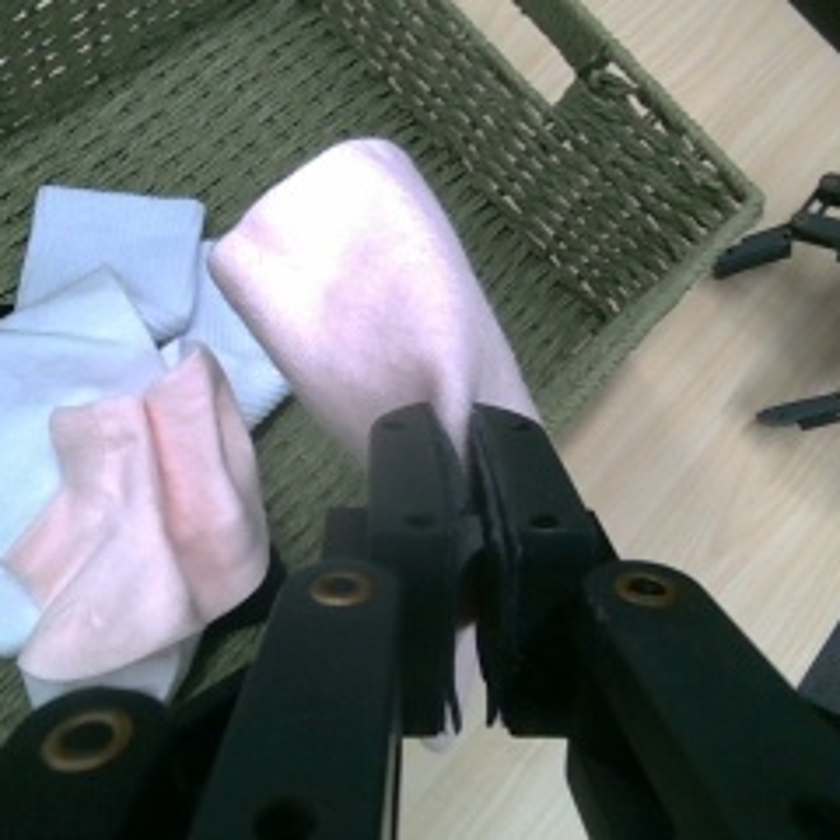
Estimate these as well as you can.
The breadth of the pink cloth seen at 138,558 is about 87 mm.
